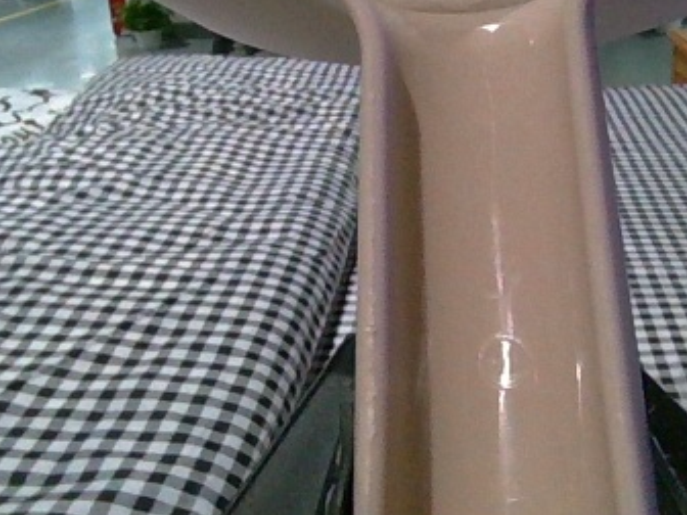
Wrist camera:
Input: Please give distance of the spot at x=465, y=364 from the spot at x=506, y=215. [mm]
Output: 19 mm
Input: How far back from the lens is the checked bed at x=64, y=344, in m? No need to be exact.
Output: 0.62 m
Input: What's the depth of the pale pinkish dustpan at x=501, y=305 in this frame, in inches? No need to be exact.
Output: 4 in
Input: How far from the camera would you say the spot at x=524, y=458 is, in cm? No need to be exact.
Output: 8 cm
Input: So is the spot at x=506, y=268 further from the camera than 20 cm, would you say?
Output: no
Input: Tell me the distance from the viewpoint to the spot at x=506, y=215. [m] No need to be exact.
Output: 0.10 m
